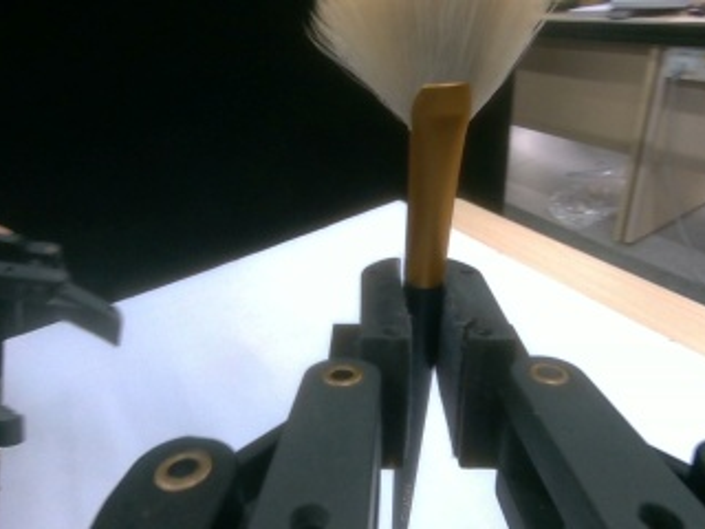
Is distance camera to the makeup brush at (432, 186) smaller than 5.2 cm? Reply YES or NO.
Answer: NO
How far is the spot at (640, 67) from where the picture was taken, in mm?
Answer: 1464 mm
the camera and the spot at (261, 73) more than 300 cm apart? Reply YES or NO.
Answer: NO
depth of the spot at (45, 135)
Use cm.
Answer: 89.5 cm
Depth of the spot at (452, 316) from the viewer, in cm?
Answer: 8.4 cm
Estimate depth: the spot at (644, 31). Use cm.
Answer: 99.0 cm
